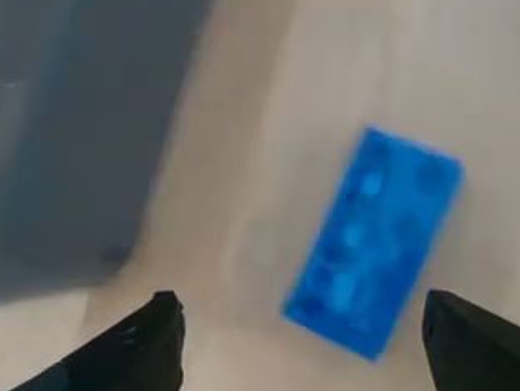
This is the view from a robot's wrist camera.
Question: Given a maximum jaw aperture of 3 inches, is the blue block seen at x=375, y=241 narrow enough to be grasped between the jaws?
Answer: yes

Question: In the camera view, which way is the grey bin seen at x=22, y=95 from the blue block seen at x=375, y=241: left or right?
Answer: left

Question: With respect to the picture, does the blue block seen at x=375, y=241 head down or up to reach the grey bin seen at x=22, y=95?
Answer: up

